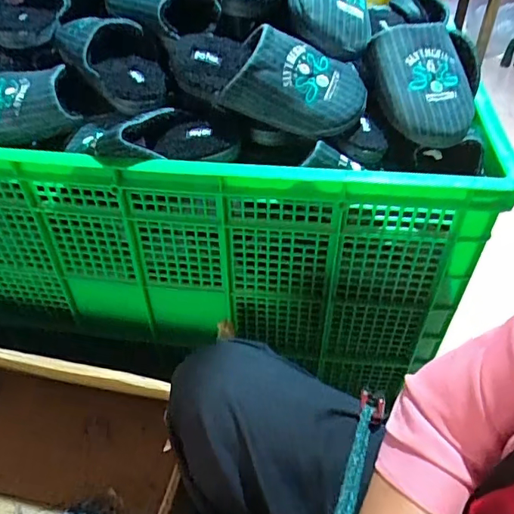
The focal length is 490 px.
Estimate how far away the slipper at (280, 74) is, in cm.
65.5
